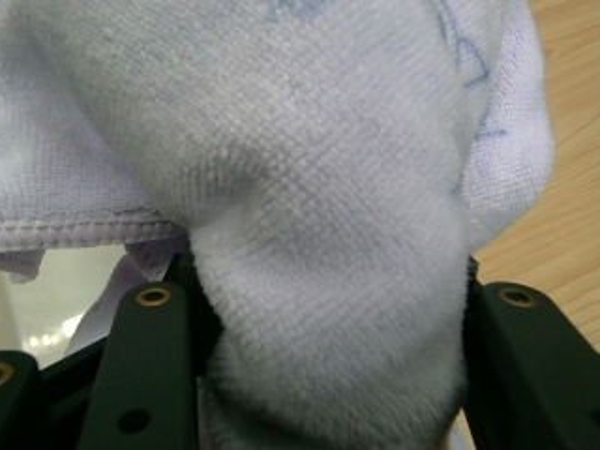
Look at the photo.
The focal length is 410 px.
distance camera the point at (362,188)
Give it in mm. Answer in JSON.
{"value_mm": 62}
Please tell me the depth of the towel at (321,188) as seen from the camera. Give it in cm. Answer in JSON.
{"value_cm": 6.1}
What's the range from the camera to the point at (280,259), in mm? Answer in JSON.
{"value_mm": 64}
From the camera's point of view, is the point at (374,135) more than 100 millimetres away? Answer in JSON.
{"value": false}
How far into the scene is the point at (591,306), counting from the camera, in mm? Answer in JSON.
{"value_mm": 312}
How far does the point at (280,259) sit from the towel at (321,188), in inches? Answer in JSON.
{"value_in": 0.5}
